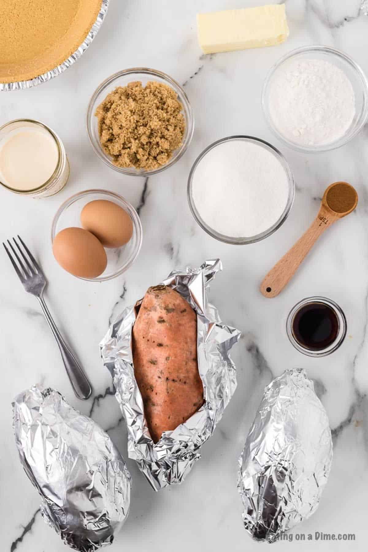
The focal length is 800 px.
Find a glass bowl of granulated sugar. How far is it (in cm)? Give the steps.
Position in the image: (240, 190)
Edges: (229, 243), (251, 137)
Apparent size = sqrt((251 - 229)**2 + (243 - 137)**2) = 108 px
Real size ~ 10.7 cm
Distance = focal length * real size / apparent size = 800 * 10.7 / 108 = 79.3 cm
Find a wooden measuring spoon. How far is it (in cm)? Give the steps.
Position in the image: (323, 220)
Edges: (264, 296), (350, 185)
Apparent size = sqrt((350 - 264)**2 + (296 - 185)**2) = 140 px
Real size ~ 14.2 cm
Distance = focal length * real size / apparent size = 800 * 14.2 / 140 = 81.1 cm
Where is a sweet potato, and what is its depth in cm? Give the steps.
Position in the image: (166, 359)
Edges: (163, 285), (170, 429)
Apparent size = sqrt((170 - 163)**2 + (429 - 285)**2) = 144 px
Real size ~ 13.6 cm
Distance = focal length * real size / apparent size = 800 * 13.6 / 144 = 75.6 cm
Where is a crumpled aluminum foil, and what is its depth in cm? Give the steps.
Position in the image: (209, 368)
Edges: (154, 489), (207, 260)
Apparent size = sqrt((207 - 154)**2 + (489 - 260)**2) = 235 px
Real size ~ 22.6 cm
Distance = focal length * real size / apparent size = 800 * 22.6 / 235 = 76.9 cm
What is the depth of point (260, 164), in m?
0.797
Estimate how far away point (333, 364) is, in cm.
82.8
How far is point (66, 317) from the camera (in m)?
0.833
